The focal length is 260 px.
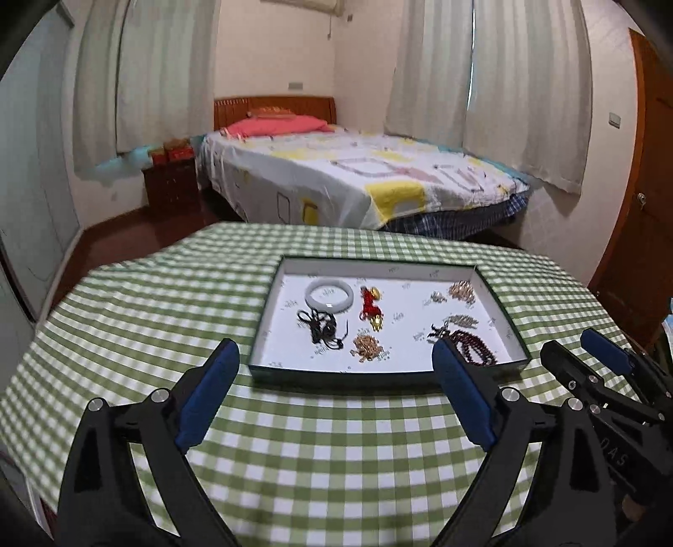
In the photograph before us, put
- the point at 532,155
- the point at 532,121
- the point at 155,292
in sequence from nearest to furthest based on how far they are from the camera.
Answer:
1. the point at 155,292
2. the point at 532,121
3. the point at 532,155

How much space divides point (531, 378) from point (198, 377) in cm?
36.5

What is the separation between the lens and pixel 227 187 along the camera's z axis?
145.7cm

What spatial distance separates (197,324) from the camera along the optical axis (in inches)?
12.21

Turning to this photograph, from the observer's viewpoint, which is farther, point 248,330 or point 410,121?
point 410,121

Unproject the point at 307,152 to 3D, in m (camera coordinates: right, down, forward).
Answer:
(-0.120, -0.493, 0.997)

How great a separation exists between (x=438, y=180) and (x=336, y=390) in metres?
0.825

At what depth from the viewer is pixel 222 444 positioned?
18.6 cm

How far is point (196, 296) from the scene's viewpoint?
1.162 ft

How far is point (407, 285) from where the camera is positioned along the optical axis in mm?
403

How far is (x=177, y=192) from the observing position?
1729 millimetres

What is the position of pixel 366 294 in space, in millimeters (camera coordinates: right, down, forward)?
(42, 32, 364)

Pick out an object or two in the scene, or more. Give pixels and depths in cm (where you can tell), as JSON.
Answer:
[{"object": "dark nightstand", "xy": [170, 187], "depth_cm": 167.0}, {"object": "white bangle", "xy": [329, 295]}, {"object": "shallow dark-rimmed tray", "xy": [381, 375], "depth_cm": 23.0}, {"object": "bed", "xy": [358, 181], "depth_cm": 64.7}, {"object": "black cord necklace", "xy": [322, 330]}, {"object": "wooden door", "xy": [644, 211]}]

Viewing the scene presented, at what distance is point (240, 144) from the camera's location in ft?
4.545

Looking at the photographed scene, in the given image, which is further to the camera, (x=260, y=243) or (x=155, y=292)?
(x=260, y=243)

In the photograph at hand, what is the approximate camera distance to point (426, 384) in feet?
0.811

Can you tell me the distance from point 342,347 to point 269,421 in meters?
0.121

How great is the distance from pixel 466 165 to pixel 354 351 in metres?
1.347
